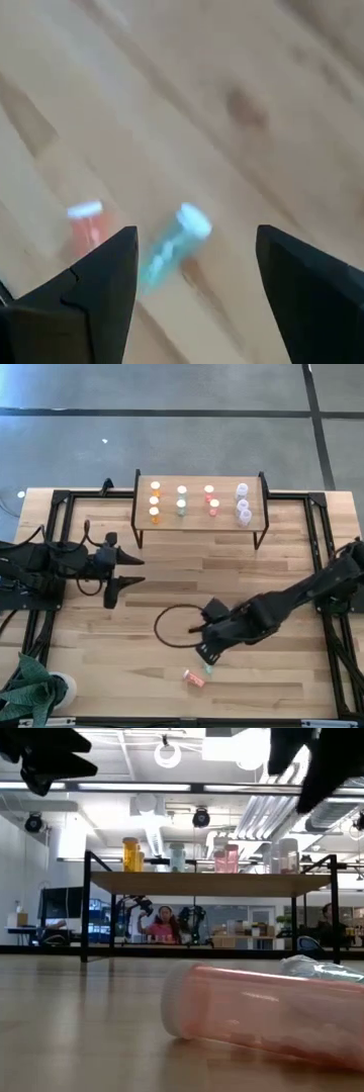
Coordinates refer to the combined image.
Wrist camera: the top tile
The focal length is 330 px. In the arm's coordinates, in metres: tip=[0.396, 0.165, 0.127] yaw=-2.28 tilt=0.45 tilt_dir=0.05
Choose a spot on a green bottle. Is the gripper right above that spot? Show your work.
Green bottle: at (170, 243)
Where the gripper would land: (244, 202)
Error right in the picture ≈ -0.054 m
Error up in the picture ≈ -0.032 m
Picture right, in the arm's axes = (cos(yaw), sin(yaw)) = (cos(-2.28), sin(-2.28)) = (-0.651, -0.759)
Picture up, in the arm's axes = (-sin(yaw), cos(yaw)) = (0.759, -0.651)
Move = error right × picture right + error up × picture up = -0.054 × (-0.651, -0.759) + (-0.032) × (0.759, -0.651) = (0.011, 0.062) m
Target = tip + move = (0.396, 0.165) + (0.011, 0.062) = (0.407, 0.227) m
Distance to move = √(0.011² + 0.062²) = 0.063 m
Lined up (within 0.02 m)? 0.063 ≥ 0.02, so no
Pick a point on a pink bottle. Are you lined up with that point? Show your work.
Pink bottle: at (84, 224)
Where the gripper would land: (244, 202)
Error right in the picture ≈ -0.126 m
Error up in the picture ≈ -0.022 m
Picture right, in the arm's axes = (cos(yaw), sin(yaw)) = (cos(-2.28), sin(-2.28)) = (-0.651, -0.759)
Picture up, in the arm's axes = (-sin(yaw), cos(yaw)) = (0.759, -0.651)
Move = error right × picture right + error up × picture up = -0.126 × (-0.651, -0.759) + (-0.022) × (0.759, -0.651) = (0.065, 0.110) m
Target = tip + move = (0.396, 0.165) + (0.065, 0.110) = (0.461, 0.275) m
Distance to move = √(0.065² + 0.110²) = 0.128 m
Lined up (within 0.02 m)? 0.128 ≥ 0.02, so no
